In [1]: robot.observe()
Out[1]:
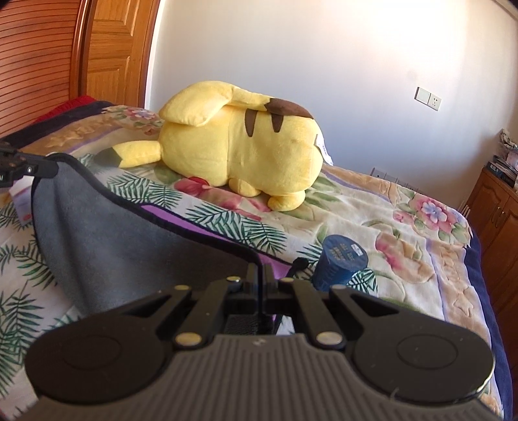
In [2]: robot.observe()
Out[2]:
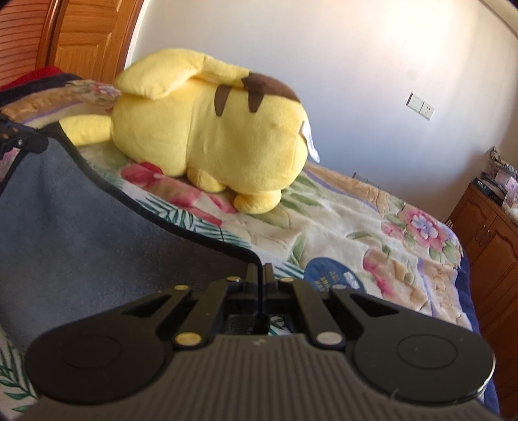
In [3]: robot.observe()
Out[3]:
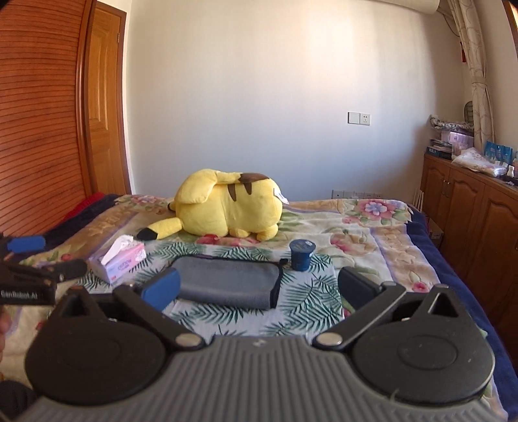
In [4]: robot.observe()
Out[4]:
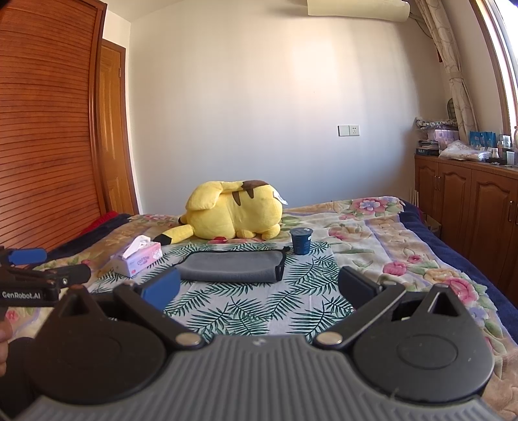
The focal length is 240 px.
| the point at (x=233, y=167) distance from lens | 187 centimetres |
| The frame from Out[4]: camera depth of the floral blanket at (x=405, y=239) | 69 centimetres |
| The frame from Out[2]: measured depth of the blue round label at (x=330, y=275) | 21 centimetres |
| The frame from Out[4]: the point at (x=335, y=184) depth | 179 centimetres |
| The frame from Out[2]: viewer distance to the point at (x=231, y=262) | 16 centimetres |
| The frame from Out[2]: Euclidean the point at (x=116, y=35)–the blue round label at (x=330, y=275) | 178 centimetres |
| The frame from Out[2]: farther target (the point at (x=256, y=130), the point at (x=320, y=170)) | the point at (x=320, y=170) |
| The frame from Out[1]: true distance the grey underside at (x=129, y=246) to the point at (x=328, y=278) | 23 centimetres |
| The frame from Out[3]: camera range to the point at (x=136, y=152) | 185 centimetres |
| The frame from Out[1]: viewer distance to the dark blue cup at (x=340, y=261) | 28 centimetres |
